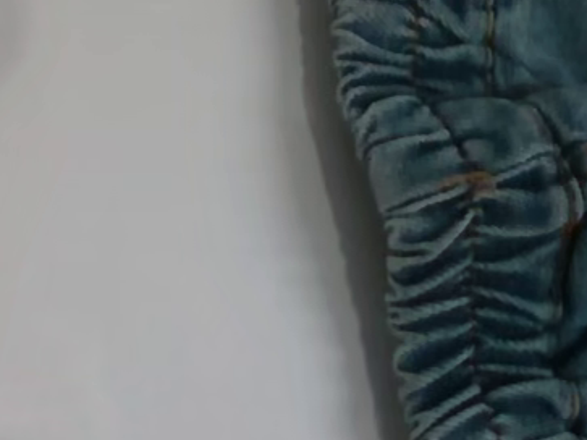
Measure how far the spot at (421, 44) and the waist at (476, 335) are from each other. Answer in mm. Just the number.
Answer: 65
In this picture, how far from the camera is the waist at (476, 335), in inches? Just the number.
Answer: 8.3
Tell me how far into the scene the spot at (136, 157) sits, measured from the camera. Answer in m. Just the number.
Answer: 0.187
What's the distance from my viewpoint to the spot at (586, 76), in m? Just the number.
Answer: 0.245
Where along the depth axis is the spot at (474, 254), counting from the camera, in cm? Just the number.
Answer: 20.8
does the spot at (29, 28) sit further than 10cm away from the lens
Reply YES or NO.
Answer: YES
